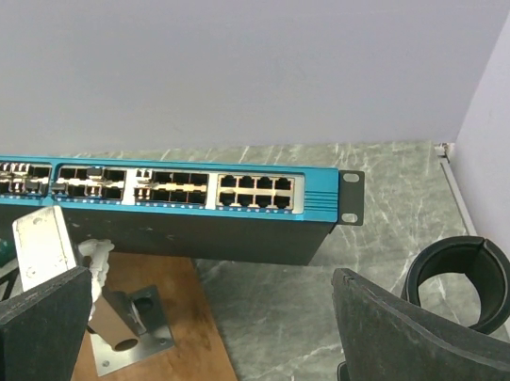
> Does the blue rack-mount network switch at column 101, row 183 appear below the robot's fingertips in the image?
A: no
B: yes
A
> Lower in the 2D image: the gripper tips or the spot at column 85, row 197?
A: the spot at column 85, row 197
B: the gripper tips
B
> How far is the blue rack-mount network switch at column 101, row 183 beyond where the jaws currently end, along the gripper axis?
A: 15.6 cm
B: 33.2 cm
A
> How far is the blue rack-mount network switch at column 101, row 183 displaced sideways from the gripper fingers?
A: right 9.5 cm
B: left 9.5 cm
B
